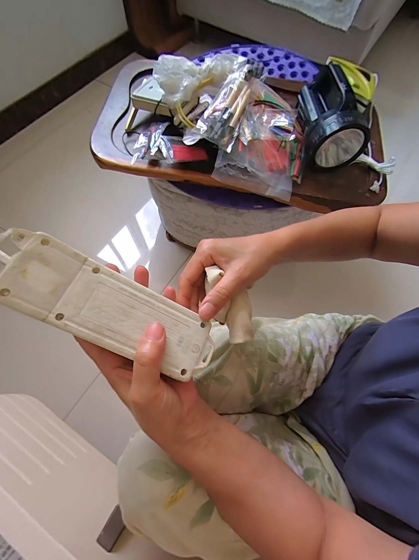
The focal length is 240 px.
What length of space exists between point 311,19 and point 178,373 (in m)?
1.303

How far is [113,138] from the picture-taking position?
522mm

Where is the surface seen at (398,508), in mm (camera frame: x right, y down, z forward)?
(168, 202, 215)

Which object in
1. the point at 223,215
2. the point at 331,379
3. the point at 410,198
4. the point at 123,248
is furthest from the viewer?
the point at 123,248

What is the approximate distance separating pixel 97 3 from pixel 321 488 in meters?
1.616

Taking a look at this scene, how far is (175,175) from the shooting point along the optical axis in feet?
1.658

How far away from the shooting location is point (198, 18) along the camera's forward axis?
1140mm

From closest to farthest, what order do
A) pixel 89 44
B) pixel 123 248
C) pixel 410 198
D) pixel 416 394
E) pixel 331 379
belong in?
pixel 416 394 → pixel 331 379 → pixel 89 44 → pixel 410 198 → pixel 123 248

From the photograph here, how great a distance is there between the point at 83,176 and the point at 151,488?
1.855 m

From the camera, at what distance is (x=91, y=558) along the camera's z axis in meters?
0.246

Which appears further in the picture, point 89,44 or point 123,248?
point 123,248

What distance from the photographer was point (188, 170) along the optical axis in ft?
1.649

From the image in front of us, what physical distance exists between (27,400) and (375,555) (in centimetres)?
55.1

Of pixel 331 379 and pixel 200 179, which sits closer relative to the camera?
pixel 331 379

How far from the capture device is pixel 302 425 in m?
0.390

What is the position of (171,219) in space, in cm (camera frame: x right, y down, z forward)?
(-11.0, -17.3, 69.3)

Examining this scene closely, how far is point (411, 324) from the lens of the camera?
273mm

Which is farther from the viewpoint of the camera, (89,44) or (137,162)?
(89,44)

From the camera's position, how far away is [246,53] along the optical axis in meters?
0.710

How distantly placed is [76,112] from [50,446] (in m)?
1.262

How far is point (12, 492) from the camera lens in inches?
10.19

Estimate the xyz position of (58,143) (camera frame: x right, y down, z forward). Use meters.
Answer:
(-0.792, -0.713, 1.269)

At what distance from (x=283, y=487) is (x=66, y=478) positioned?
0.293 m
